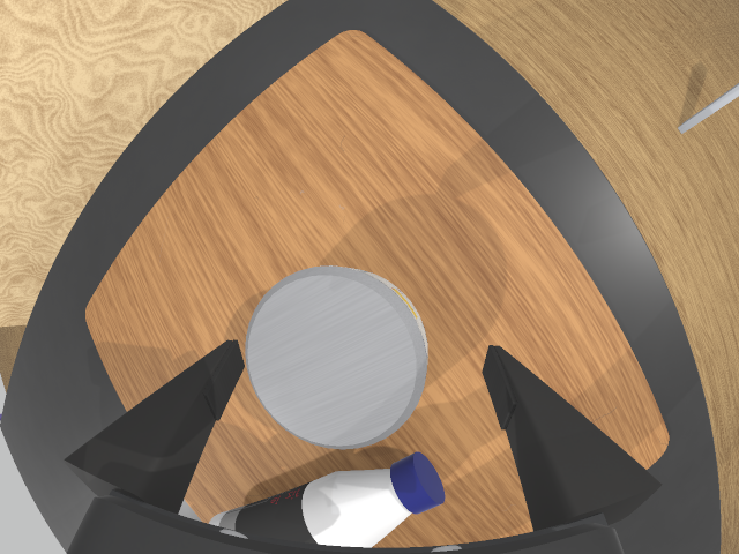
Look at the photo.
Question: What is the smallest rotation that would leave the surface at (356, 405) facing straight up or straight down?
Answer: 0°

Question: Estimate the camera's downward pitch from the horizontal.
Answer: 79°

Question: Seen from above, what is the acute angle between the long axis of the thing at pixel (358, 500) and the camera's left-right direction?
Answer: 35°

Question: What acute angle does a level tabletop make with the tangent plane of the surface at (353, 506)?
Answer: 39°

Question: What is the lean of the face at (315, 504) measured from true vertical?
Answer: 39°

